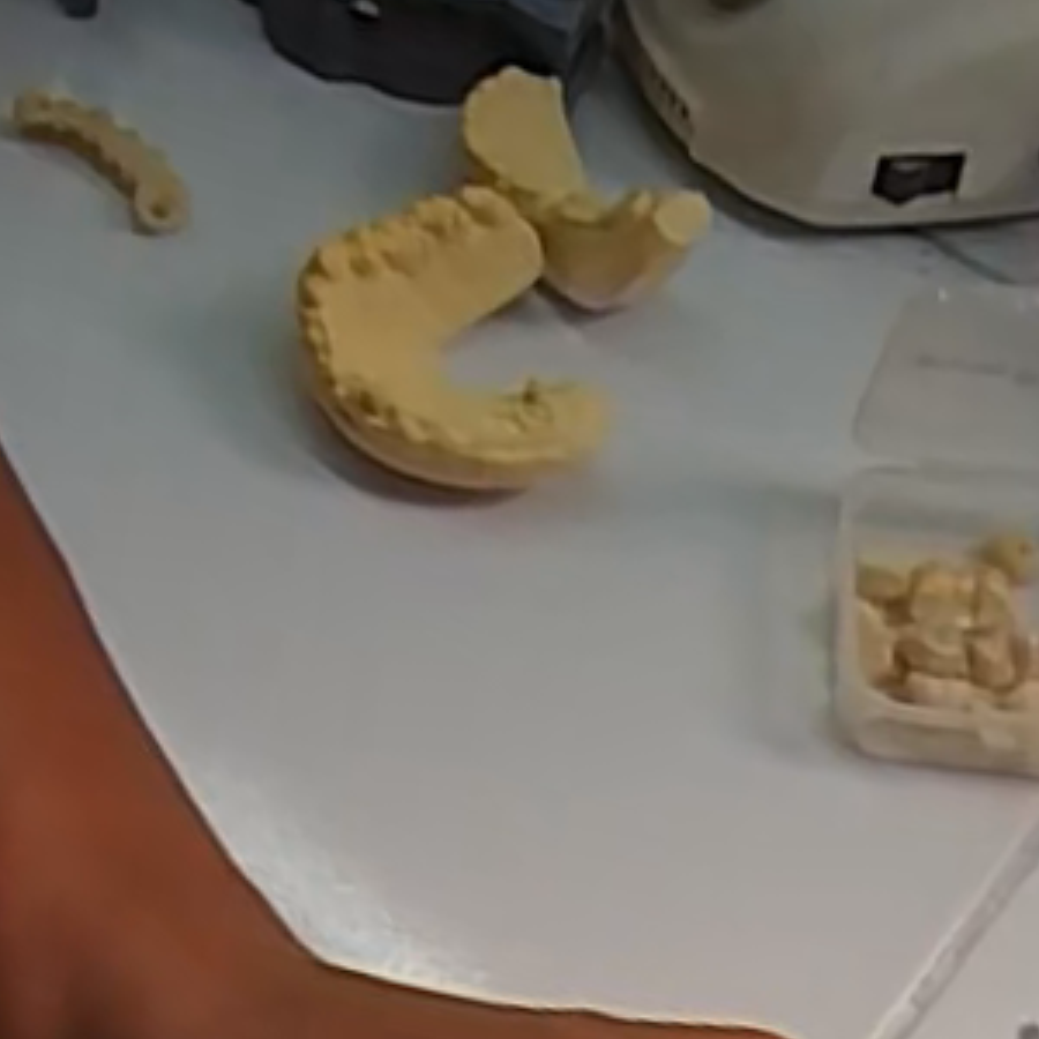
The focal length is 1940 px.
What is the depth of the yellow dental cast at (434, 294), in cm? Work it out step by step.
Edges: (410, 202), (521, 490)
Real span ≈ 5.9 cm
Span in pixels = sqrt((521 - 410)^2 + (490 - 202)^2) = 309 px
Depth = focal length * real span / span in pixels = 1940 * 5.9 / 309 = 37.0 cm
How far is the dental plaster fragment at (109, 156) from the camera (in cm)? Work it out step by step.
Edges: (22, 93), (184, 224)
Real span ≈ 4.6 cm
Span in pixels = sqrt((184 - 22)^2 + (224 - 93)^2) = 208 px
Depth = focal length * real span / span in pixels = 1940 * 4.6 / 208 = 42.9 cm
